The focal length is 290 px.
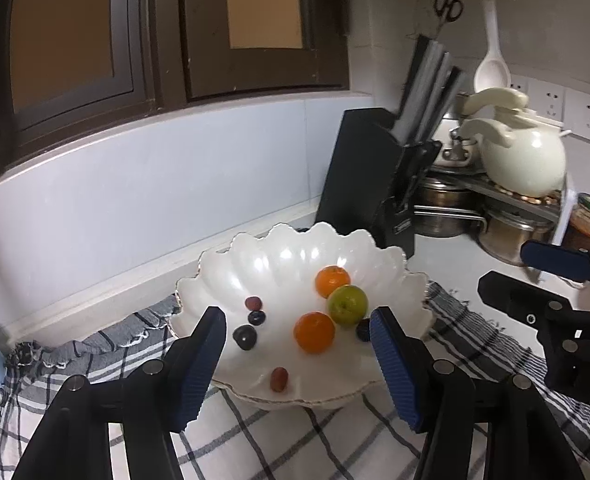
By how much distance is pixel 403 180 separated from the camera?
346mm

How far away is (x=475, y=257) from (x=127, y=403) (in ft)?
1.729

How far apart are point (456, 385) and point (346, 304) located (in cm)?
24.7

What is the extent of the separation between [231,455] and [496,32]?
694mm

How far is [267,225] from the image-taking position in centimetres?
48.5

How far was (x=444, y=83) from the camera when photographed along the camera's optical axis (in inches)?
11.03

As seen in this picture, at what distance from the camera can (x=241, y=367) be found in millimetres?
280

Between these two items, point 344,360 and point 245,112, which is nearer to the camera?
point 344,360

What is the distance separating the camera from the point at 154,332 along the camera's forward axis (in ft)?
1.111

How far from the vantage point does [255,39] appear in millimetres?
416

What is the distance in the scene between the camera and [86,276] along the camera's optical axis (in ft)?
1.056

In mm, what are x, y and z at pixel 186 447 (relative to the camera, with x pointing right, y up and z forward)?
(-105, -198, 206)

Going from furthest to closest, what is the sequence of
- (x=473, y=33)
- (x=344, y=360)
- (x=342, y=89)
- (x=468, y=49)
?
1. (x=342, y=89)
2. (x=468, y=49)
3. (x=473, y=33)
4. (x=344, y=360)

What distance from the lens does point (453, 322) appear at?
0.319 metres

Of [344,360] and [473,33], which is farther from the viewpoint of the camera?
[473,33]

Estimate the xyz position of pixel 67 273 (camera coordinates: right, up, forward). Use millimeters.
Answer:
(-314, -46, 301)

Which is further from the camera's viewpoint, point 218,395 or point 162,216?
point 162,216

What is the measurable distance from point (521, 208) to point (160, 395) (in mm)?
500

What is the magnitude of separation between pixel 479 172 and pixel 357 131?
0.842 feet

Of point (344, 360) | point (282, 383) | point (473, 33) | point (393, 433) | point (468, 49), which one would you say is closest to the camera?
point (393, 433)

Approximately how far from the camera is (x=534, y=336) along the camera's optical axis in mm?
269

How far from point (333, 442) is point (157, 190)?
14.23 inches

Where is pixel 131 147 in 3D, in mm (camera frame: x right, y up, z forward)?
(-207, 117, 306)
